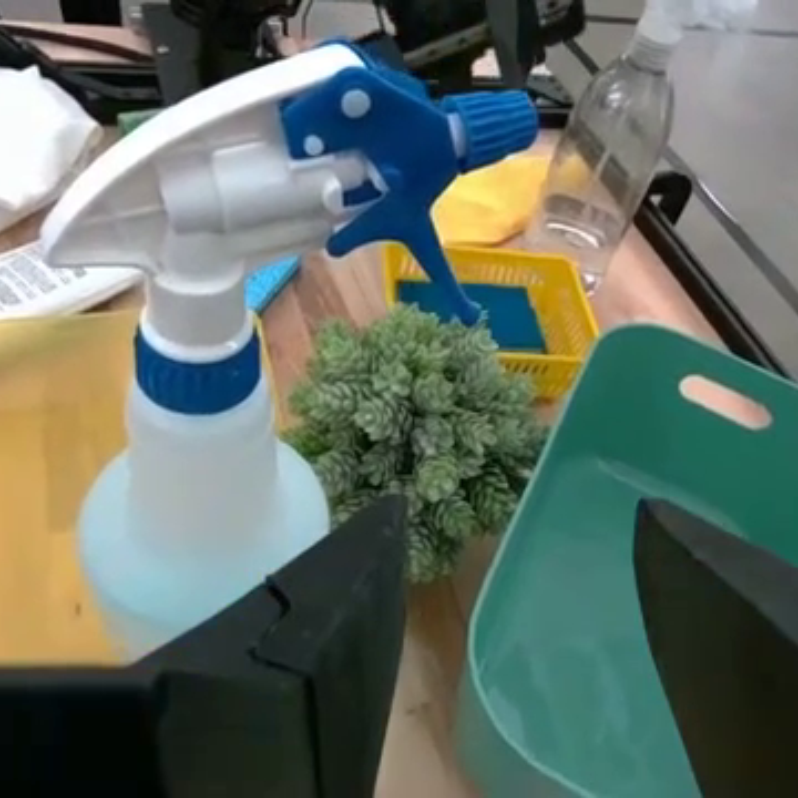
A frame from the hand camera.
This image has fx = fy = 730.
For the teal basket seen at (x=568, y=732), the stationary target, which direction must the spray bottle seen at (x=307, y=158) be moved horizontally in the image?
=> Right.
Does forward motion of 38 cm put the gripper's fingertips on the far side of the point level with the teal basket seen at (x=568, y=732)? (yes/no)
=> Yes.
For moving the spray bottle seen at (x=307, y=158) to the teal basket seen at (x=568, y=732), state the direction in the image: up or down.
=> Down.
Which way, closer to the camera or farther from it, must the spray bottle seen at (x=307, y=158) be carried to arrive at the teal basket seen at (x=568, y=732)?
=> Farther.
